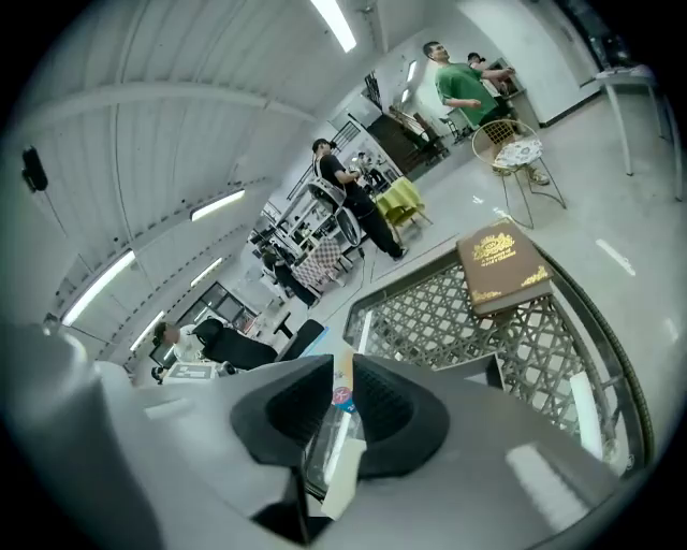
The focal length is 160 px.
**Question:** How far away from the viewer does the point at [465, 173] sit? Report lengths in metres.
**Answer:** 2.093 m

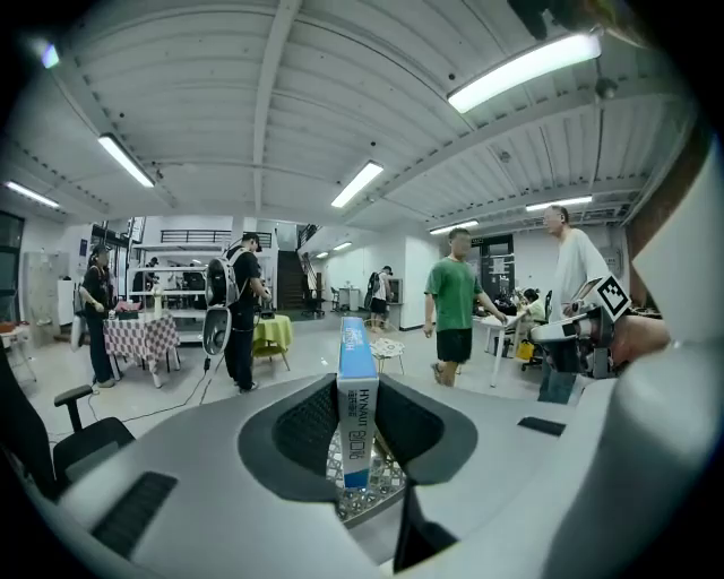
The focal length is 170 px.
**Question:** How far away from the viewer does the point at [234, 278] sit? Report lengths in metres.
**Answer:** 1.311 m

